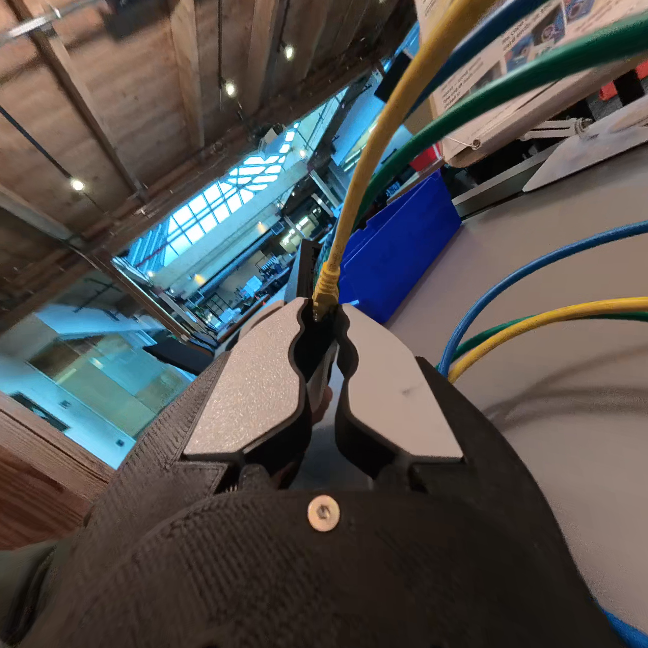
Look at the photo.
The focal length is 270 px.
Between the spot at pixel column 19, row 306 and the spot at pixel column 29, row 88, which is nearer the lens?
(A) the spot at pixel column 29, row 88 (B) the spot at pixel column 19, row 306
A
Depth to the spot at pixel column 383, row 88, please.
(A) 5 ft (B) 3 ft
A
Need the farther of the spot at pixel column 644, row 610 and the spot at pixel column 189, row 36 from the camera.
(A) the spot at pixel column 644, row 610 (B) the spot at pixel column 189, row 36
B
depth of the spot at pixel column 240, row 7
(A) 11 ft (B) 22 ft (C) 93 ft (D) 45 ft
A
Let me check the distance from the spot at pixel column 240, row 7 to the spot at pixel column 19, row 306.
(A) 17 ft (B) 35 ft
A
